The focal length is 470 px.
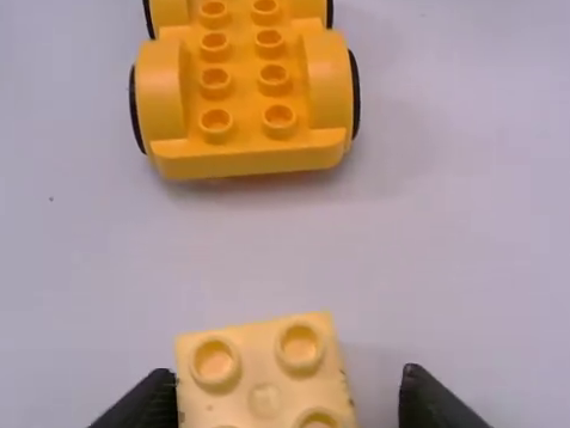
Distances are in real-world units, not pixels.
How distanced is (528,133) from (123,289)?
0.13m

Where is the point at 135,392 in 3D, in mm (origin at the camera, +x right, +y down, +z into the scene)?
(-26, 31, 79)

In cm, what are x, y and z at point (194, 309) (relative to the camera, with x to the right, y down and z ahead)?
(-2.3, 2.4, 11.6)

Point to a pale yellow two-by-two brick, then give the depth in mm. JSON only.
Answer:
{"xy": [264, 419], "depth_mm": 82}

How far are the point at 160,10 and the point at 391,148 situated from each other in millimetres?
83

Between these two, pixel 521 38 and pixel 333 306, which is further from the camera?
pixel 521 38

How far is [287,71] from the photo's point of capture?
0.13m

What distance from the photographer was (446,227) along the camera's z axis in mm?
129

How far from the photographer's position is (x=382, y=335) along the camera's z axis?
0.11m

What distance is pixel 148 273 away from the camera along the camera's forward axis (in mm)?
122

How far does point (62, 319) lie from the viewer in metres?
0.11

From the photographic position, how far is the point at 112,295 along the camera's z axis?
0.12 m

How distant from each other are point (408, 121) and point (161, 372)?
0.11 meters

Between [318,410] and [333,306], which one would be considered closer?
[318,410]

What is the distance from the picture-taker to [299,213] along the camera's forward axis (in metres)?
0.13

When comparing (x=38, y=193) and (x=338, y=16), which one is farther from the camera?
(x=338, y=16)

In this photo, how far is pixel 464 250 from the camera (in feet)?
0.41

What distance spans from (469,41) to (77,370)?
6.61 inches
